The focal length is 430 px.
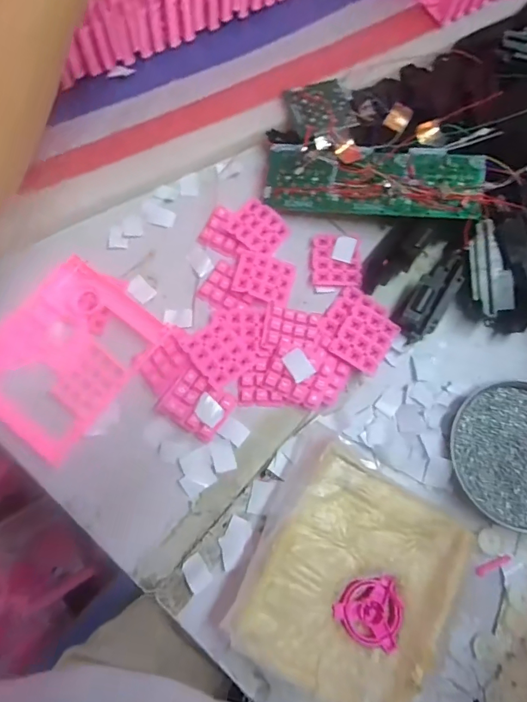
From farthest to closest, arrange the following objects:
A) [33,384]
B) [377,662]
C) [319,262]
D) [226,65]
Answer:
1. [226,65]
2. [319,262]
3. [33,384]
4. [377,662]

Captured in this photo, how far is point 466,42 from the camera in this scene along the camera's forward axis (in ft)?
1.756

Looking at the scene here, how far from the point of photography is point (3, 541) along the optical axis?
27.44 inches

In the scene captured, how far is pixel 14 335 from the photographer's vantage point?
417 millimetres

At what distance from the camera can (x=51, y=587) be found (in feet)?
2.322

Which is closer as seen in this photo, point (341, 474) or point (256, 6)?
point (341, 474)

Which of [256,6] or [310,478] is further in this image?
[256,6]

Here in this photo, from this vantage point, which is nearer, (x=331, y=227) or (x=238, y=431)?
(x=238, y=431)

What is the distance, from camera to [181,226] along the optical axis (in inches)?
18.77

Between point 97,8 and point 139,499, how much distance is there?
0.496m

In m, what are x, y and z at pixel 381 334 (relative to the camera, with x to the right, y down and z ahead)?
(0.116, -0.015, 0.425)

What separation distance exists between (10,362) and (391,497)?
1.228 feet

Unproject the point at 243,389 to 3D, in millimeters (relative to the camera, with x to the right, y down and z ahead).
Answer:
(-20, 38, 415)

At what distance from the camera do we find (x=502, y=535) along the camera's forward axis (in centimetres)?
39.2

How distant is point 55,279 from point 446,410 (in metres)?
0.408

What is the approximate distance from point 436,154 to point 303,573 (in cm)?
42.2

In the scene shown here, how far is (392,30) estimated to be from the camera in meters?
0.528

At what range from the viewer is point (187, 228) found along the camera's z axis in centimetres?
47.6

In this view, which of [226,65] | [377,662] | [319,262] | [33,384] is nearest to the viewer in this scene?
[377,662]

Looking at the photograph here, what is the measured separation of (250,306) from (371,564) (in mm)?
261

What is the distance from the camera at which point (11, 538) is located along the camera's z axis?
70.2 centimetres

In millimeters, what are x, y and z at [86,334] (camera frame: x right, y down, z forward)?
(-175, -15, 427)

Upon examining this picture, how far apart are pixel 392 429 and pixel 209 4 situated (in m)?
0.519
